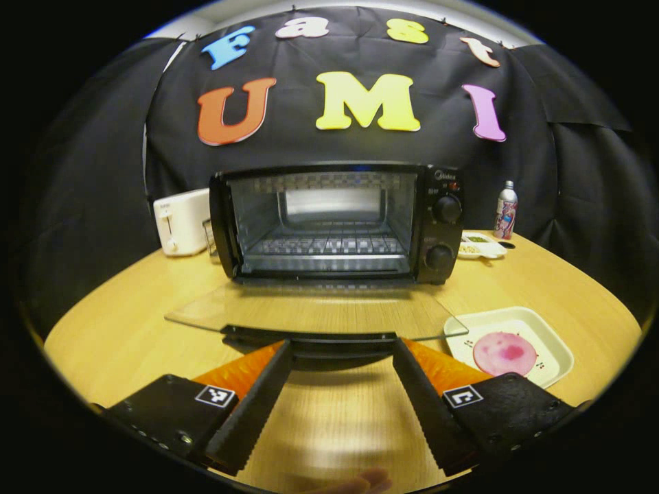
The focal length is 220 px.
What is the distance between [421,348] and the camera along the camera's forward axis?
11.7 centimetres

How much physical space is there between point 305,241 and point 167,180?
0.737 metres

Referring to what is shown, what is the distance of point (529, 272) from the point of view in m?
0.299

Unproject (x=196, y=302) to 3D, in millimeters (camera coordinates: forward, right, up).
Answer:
(290, -212, -98)

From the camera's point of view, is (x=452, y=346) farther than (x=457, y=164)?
No

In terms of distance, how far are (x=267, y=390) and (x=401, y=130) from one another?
790 millimetres

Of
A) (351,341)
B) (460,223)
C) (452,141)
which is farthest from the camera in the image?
(452,141)

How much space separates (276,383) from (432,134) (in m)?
0.819

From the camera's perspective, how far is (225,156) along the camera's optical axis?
64.6 cm

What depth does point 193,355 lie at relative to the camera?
7.35 inches

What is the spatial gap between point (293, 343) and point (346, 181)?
0.697 feet

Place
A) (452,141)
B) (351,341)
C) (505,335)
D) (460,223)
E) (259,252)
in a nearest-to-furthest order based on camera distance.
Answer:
(351,341) → (505,335) → (460,223) → (259,252) → (452,141)

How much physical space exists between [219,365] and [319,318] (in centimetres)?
14.0

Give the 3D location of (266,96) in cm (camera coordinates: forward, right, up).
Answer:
(57.0, -23.7, 59.8)

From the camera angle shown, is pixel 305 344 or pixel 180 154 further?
pixel 180 154

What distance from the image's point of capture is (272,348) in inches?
5.07

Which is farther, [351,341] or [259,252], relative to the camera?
[259,252]

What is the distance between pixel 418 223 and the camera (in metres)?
0.266

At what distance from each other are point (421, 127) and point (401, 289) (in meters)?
0.642

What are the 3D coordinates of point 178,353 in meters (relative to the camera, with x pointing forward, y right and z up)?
(0.185, -0.185, -0.141)

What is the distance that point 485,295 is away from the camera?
26.1 cm

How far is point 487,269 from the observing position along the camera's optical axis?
33.3 cm

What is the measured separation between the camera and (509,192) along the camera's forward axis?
1.495 ft
